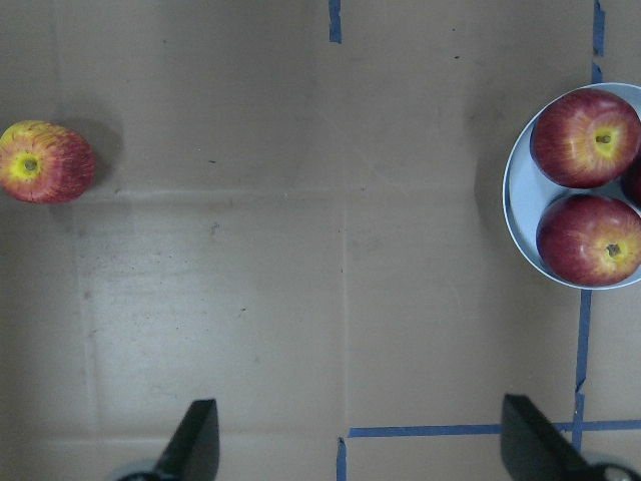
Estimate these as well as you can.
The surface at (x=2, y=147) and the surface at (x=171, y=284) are 17.7 cm apart.
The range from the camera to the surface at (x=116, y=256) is 44.3 cm.
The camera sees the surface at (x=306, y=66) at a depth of 41.9 cm.
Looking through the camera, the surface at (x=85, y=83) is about 42.1 cm away.
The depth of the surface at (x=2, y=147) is 36.4 cm.
